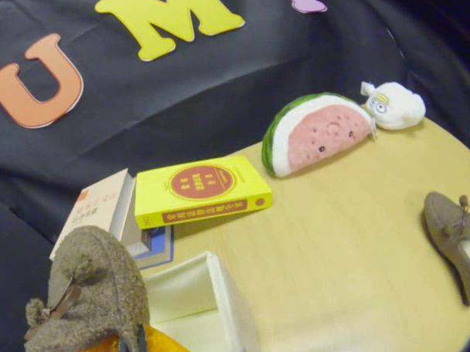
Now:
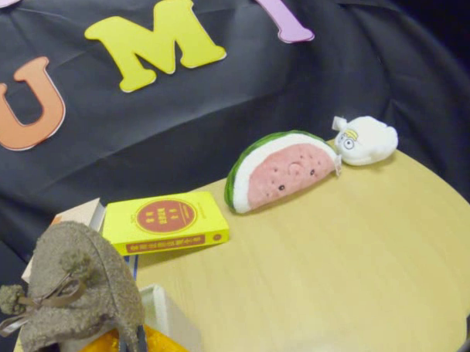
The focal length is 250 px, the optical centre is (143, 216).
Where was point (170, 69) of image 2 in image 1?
[189, 37]
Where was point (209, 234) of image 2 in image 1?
[251, 198]
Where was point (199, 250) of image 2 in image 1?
[242, 216]
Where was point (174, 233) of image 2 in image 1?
[213, 199]
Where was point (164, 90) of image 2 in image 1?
[185, 58]
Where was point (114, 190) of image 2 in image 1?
[142, 159]
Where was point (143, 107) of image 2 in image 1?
[165, 75]
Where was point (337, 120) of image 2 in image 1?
[365, 86]
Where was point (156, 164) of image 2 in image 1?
[184, 132]
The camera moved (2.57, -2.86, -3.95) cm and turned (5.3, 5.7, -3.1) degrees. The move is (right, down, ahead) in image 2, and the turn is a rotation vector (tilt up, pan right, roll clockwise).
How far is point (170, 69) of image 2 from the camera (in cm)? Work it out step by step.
In image 1: (189, 37)
Lens distortion: too large to triangulate
Estimated depth ≈ 61.9 cm
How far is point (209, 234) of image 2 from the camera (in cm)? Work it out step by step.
In image 1: (251, 198)
Lens distortion: too large to triangulate
Estimated depth ≈ 49.1 cm
